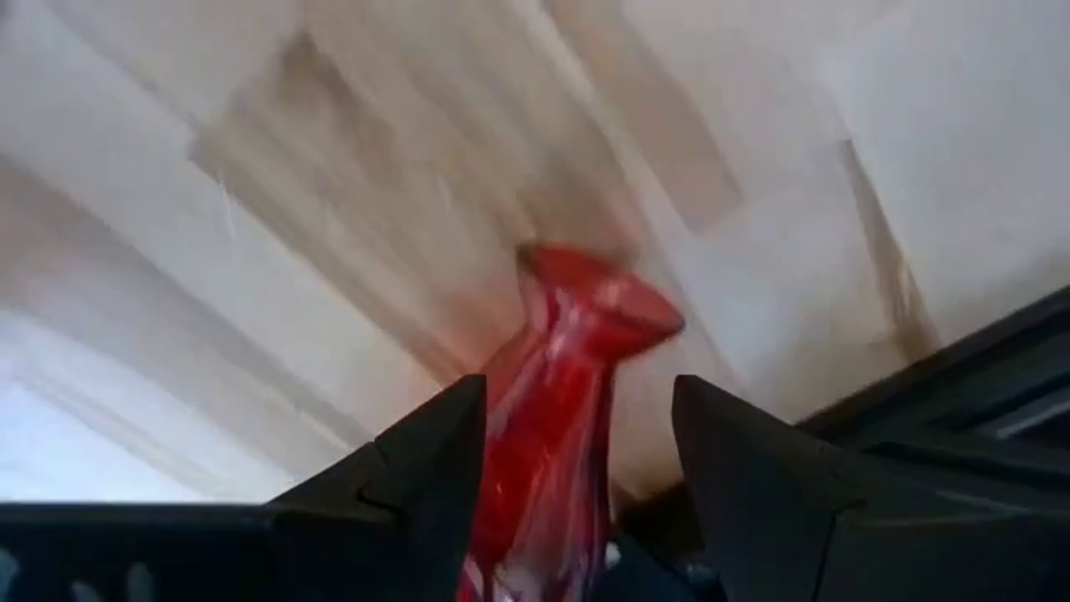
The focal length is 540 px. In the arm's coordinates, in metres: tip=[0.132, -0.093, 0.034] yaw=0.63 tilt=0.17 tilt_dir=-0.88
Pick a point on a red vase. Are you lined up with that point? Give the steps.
Red vase: at (599, 316)
Where the gripper would land: (577, 319)
Gap right in the picture ≈ 0.005 m
Gap up in the picture ≈ 0.000 m
Picture right, in the arm's axes = (cos(yaw), sin(yaw)) = (cos(0.63), sin(0.63)) = (0.808, 0.589)
Picture up, in the arm's axes = (-sin(yaw), cos(yaw)) = (-0.589, 0.808)
Move = gap right * picture right + gap up * picture up = 0.005 * (0.808, 0.589) + 0.000 * (-0.589, 0.808) = (0.004, 0.003) m
Goal = tip + move = (0.132, -0.093) + (0.004, 0.003) = (0.136, -0.090) m
Distance to move = sqrt(0.004^2 + 0.003^2) = 0.005 m
Lined up (within 0.02 m)? 0.005 < 0.02, so yes
